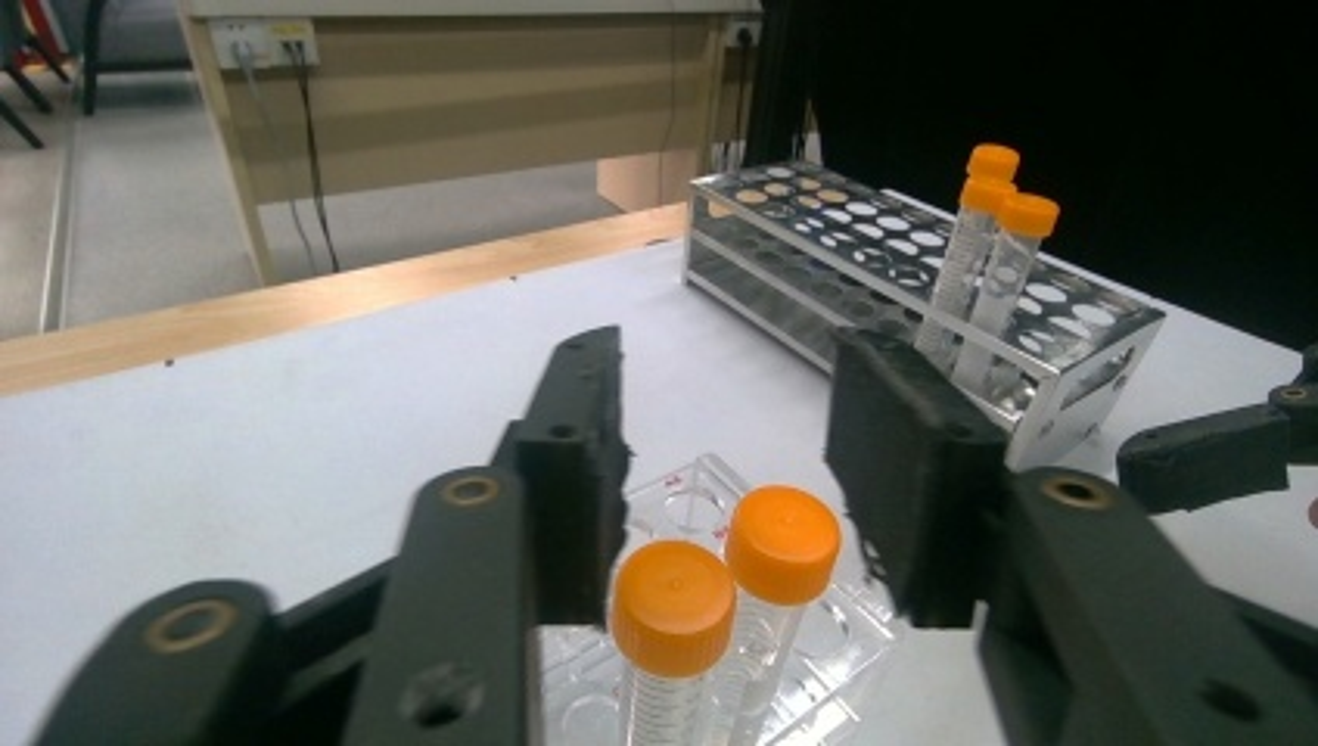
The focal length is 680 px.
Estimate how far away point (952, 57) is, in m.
1.183
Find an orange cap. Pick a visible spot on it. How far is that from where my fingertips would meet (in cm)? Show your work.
Where the fingertips would meet: at (718, 384), depth ≈ 11.2 cm
Orange cap: at (676, 592), depth ≈ 11.2 cm
Ahead = object depth − fingertip depth = 11.2 − 11.2 = 0.0 cm
Right of the fingertips ≈ -0.7 cm
Down from the fingertips ≈ 3.5 cm
Total distance = √(ahead² + right² + down²) = √(0.0² + (-0.7)² + 3.5²) = 3.6 cm
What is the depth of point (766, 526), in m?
0.126
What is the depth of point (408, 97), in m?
1.449
